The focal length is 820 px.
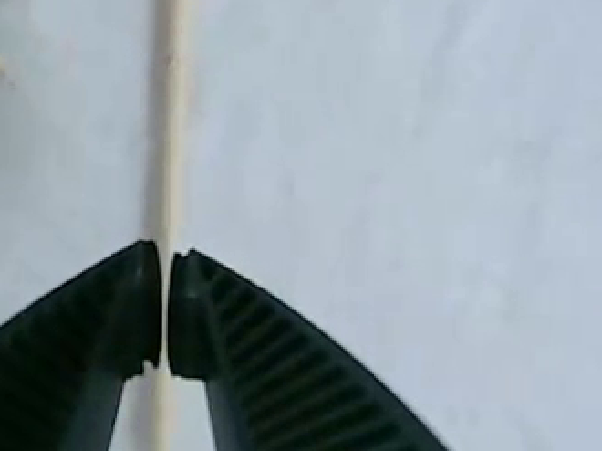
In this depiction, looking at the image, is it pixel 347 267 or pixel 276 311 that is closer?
pixel 276 311

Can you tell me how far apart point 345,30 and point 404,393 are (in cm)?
8.5

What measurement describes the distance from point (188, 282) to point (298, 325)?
2.0 centimetres

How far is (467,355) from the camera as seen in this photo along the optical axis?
0.20 metres

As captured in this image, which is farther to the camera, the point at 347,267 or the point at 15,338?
the point at 347,267

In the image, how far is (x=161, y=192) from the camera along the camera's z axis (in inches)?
7.13

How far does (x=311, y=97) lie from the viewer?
189mm

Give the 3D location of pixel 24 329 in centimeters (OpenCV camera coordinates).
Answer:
(-3.7, 1.4, 10.9)

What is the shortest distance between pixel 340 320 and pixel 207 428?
0.04 meters

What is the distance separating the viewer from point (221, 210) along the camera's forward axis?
18.5 cm

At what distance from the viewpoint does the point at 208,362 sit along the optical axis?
112mm

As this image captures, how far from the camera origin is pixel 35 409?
95 millimetres

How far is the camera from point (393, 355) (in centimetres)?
19.7

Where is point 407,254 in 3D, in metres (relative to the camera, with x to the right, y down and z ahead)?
(0.025, 0.007, 0.197)

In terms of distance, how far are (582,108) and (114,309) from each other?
0.452ft

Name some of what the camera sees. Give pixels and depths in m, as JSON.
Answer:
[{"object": "white desk", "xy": [491, 6], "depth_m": 0.200}]

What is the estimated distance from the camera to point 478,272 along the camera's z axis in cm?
20.2
